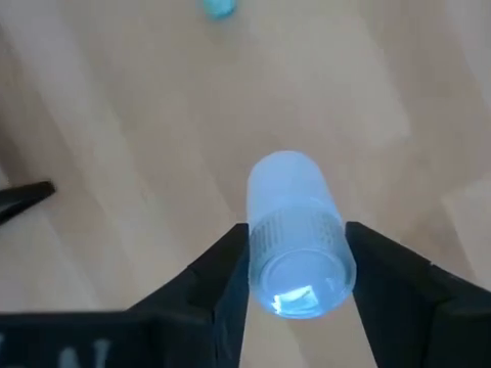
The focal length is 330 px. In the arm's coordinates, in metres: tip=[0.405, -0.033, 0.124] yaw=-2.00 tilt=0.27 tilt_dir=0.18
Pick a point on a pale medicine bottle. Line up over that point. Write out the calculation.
Pale medicine bottle: at (289, 235)
Going straight down, the gripper lands at: (299, 237)
Error right in the image: about -0.002 m
Error up in the image: about 0.005 m
Image right, in the arm's axes = (cos(yaw), sin(yaw)) = (cos(-2.00), sin(-2.00)) = (-0.416, -0.909)
Image up, in the arm's axes = (-sin(yaw), cos(yaw)) = (0.909, -0.416)
Move = error right * image right + error up * image up = -0.002 * (-0.416, -0.909) + 0.005 * (0.909, -0.416) = (0.005, 0.000) m
New position = tip + move = (0.405, -0.033) + (0.005, 0.000) = (0.410, -0.033) m
Length of the move = sqrt(0.005^2 + 0.000^2) = 0.005 m
Lined up already (within 0.02 m)? 0.005 < 0.02, so yes
